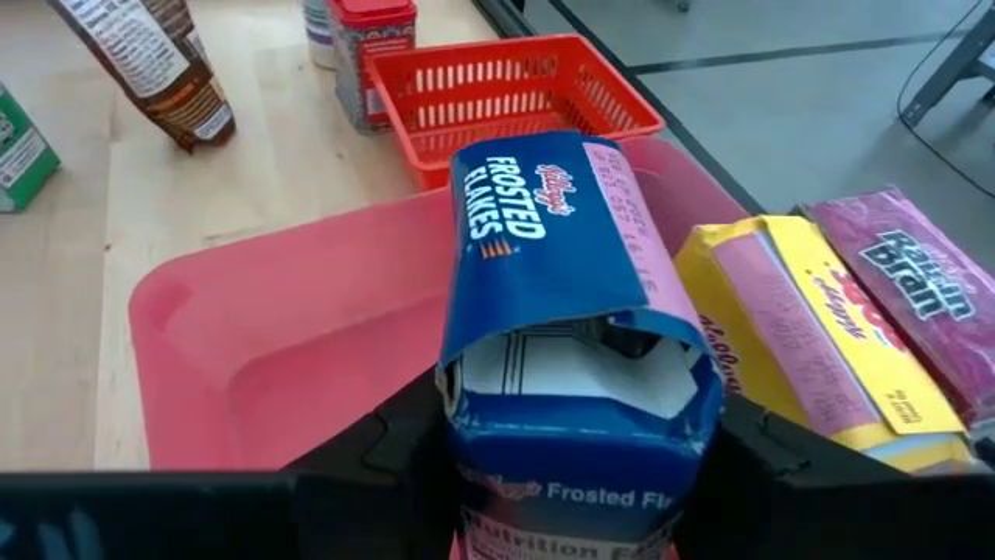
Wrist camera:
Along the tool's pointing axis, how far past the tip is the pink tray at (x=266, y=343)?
11.5cm
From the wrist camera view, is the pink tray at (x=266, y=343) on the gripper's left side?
yes
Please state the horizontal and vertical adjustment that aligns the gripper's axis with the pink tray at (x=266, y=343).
12.1cm left and 5.3cm down
